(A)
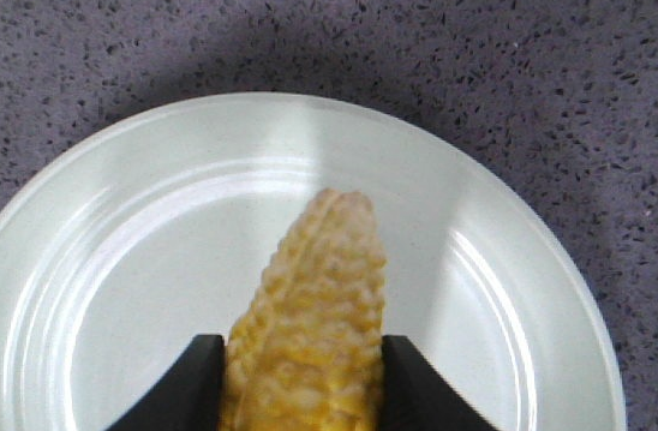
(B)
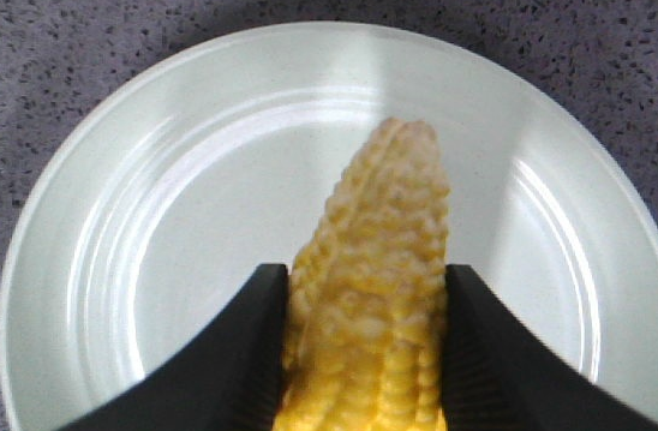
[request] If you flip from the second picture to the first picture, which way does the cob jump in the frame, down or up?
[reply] down
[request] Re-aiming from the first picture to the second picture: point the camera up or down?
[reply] down
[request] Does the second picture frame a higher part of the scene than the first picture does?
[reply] no
